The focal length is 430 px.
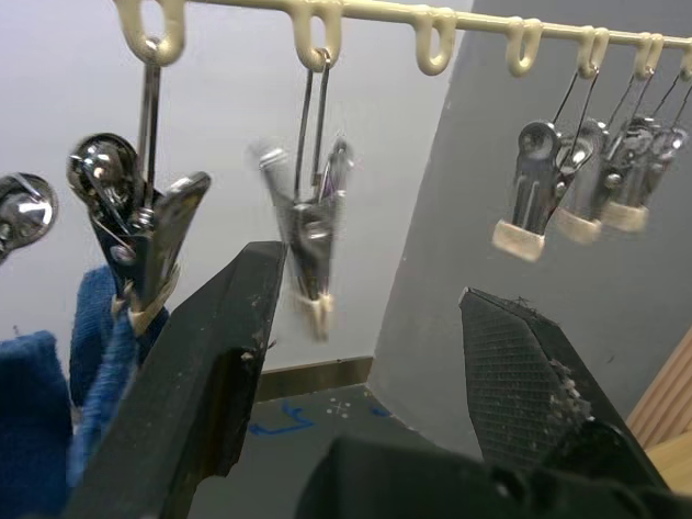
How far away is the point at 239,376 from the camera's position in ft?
0.222

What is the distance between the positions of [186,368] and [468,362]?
61 millimetres

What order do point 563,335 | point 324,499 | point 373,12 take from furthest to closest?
point 373,12, point 563,335, point 324,499

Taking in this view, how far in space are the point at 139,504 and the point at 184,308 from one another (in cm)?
3.2

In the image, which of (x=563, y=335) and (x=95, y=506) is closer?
(x=95, y=506)

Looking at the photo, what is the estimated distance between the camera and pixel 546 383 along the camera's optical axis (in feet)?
0.234

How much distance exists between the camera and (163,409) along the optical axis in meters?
0.060

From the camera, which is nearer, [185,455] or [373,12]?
[185,455]

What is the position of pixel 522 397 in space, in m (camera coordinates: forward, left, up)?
(0.075, -0.031, -0.024)

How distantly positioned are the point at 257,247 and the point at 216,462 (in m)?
0.044

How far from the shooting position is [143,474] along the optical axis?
0.173ft

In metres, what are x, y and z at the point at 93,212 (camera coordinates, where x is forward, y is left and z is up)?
(0.129, 0.076, 0.014)

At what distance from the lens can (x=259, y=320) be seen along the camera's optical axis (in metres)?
0.071

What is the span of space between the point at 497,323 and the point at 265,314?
0.048 meters

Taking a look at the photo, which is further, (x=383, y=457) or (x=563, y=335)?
(x=563, y=335)

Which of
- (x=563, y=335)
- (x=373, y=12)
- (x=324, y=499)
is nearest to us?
(x=324, y=499)

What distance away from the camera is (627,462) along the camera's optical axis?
6.1 cm

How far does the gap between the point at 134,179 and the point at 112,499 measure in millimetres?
104

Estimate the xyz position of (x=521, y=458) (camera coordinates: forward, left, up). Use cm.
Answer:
(7.1, -2.9, -3.3)

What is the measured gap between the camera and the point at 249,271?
0.082 metres

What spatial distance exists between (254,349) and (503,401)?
1.85 inches

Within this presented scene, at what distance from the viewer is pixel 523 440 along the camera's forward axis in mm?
72

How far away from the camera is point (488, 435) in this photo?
8.1 cm
